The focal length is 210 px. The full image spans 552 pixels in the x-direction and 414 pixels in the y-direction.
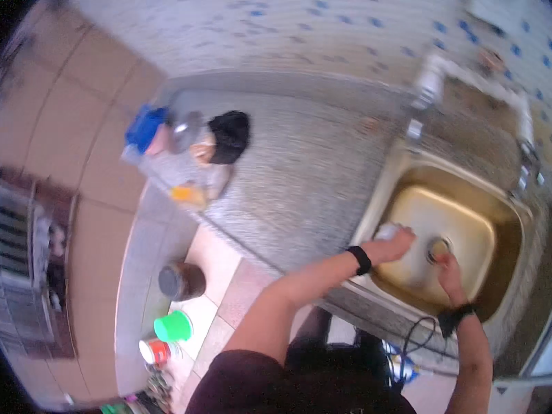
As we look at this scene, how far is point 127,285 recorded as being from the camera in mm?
1594

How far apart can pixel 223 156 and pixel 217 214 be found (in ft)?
0.72

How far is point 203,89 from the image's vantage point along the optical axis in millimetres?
962

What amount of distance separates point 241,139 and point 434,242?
0.79 metres

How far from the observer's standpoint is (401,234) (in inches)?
16.03

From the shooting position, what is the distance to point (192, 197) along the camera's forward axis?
2.338 ft

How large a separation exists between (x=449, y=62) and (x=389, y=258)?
1.355 ft

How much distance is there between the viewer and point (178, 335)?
179.9 centimetres

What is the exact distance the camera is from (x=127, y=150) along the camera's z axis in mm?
1232

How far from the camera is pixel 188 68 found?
0.91 meters

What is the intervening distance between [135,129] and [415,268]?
5.698 feet

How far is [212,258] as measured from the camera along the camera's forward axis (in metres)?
1.76

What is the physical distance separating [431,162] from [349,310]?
485mm

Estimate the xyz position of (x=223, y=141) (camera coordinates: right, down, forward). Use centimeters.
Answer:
(-20.9, -25.6, 78.6)

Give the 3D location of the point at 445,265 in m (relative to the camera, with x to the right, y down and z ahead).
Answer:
(0.446, 0.160, 0.414)

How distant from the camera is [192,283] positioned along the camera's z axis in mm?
1881

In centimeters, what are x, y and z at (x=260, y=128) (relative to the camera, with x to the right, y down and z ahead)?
(-6.2, -30.2, 77.8)

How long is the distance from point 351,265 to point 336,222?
0.20 metres
